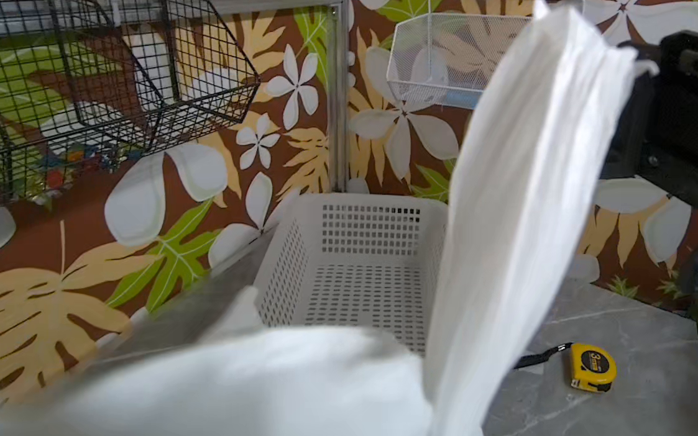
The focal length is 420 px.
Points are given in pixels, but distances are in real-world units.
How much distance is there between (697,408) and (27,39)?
84.7cm

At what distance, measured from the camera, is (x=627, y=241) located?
2.159ft

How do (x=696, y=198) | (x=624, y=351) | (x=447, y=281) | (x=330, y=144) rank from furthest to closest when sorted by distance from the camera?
1. (x=330, y=144)
2. (x=624, y=351)
3. (x=696, y=198)
4. (x=447, y=281)

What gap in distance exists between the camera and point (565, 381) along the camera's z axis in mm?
530

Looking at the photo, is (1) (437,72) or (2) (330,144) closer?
(1) (437,72)

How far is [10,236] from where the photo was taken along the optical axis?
51.4 centimetres

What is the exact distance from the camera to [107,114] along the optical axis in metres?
0.543

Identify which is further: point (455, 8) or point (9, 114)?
point (455, 8)

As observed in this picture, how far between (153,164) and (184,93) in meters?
0.099

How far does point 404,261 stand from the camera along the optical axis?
0.720m

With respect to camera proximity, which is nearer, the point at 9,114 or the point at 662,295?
the point at 9,114

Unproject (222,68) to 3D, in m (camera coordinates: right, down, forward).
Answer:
(-0.183, -0.212, 0.646)

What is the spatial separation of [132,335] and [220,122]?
0.299 metres

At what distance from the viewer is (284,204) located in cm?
87.3

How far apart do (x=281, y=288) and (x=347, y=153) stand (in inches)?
16.95

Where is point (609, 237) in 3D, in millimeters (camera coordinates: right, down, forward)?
(458, 34, 675)

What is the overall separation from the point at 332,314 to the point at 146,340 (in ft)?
0.795

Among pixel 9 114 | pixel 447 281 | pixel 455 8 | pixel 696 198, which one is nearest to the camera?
pixel 447 281

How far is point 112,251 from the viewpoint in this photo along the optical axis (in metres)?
0.613

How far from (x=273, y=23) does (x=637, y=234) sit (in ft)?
2.293

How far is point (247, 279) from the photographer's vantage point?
717mm

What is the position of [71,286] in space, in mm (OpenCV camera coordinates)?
(-331, 74, 586)

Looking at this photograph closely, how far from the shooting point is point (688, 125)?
17.1cm
